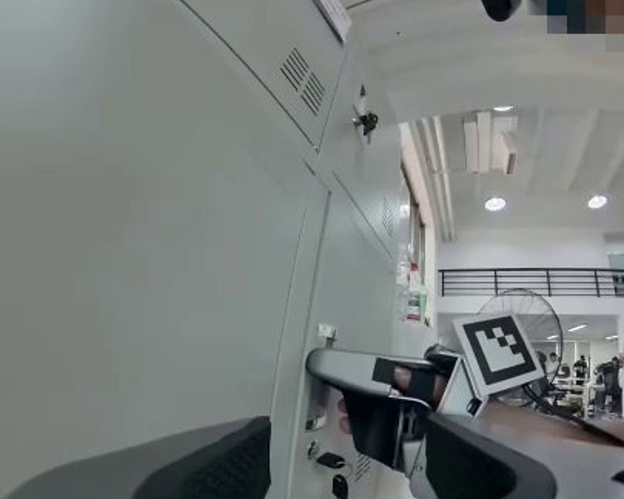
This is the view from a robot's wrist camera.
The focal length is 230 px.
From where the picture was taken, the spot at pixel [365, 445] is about 16.6 centimetres away.
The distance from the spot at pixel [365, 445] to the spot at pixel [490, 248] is 701.0 centimetres.
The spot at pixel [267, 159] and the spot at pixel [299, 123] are 7.4 centimetres apart.
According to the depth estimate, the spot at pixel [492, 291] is 495.8 centimetres from the camera.
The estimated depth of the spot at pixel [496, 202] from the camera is 484.8 centimetres.
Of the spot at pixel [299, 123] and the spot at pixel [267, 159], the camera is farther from the spot at pixel [299, 123].
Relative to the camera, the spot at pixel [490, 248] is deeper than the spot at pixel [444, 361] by 516.2 centimetres.
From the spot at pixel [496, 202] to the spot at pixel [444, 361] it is 662.3 centimetres.
